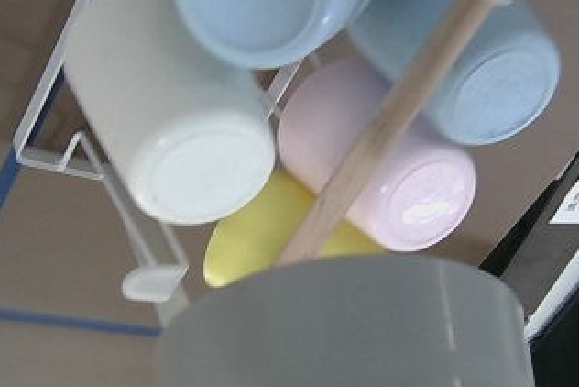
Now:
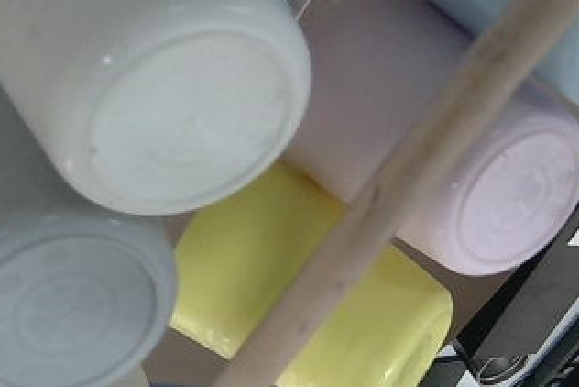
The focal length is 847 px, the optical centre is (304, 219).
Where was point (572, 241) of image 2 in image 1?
[553, 219]
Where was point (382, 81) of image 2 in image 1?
[339, 125]
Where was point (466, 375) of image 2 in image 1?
hidden
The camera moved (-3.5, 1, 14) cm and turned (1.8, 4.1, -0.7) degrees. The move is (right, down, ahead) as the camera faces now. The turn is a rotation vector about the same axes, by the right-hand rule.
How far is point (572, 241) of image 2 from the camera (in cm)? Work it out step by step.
Same point in image 1: (553, 219)
Lens distortion: small
Corrected for the turn = (553, 219) rotated by (-1.8, -4.1, 0.7) degrees = (488, 248)
Parallax in x = 488 - 572 = -84 px
Pixels from centre = 488 - 304 = 184 px
Depth = (focal length × move right - pixels from centre × move ahead) / parallax = (847 × (-3.5) - 184 × 14) / (-84) = (-2964.5 - 2576) / (-84) = -5540.5 / (-84) = 66.0 cm
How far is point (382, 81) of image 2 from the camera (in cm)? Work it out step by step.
Same point in image 1: (339, 125)
Lens distortion: small
Corrected for the turn = (339, 125) rotated by (-1.8, -4.1, 0.7) degrees = (279, 152)
Parallax in x = 279 - 382 = -103 px
Pixels from centre = 279 - 304 = -25 px
Depth = (focal length × move right - pixels from centre × move ahead) / parallax = (847 × (-3.5) - (-25) × 14) / (-103) = (-2964.5 - (-350)) / (-103) = -2614.5 / (-103) = 25.4 cm
